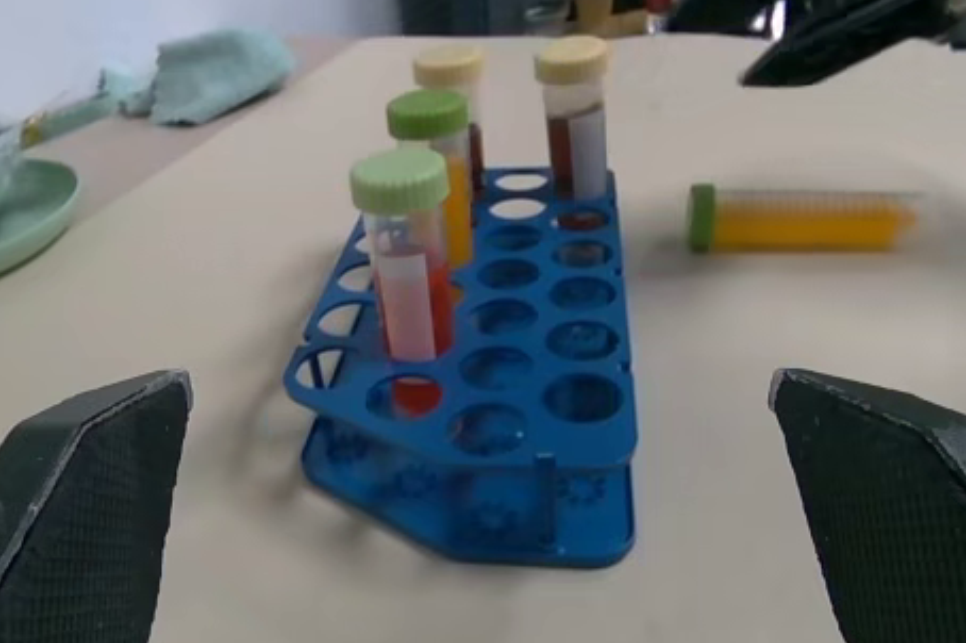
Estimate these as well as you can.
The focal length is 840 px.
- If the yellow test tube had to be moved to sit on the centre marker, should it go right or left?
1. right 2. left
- 2. left
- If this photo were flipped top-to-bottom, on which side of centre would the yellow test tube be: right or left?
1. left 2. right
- 2. right
